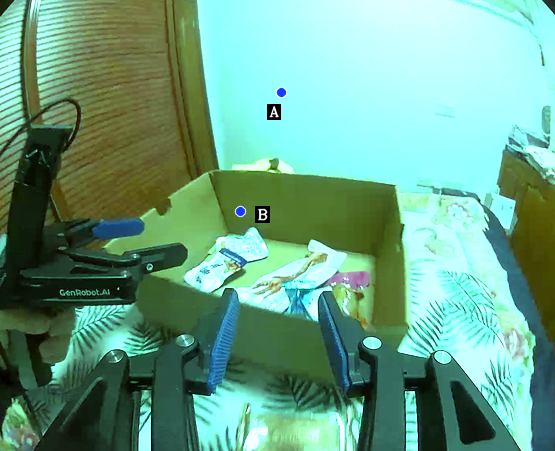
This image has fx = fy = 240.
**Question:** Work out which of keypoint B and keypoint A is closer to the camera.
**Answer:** keypoint B

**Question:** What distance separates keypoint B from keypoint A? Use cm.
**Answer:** 169.1 cm

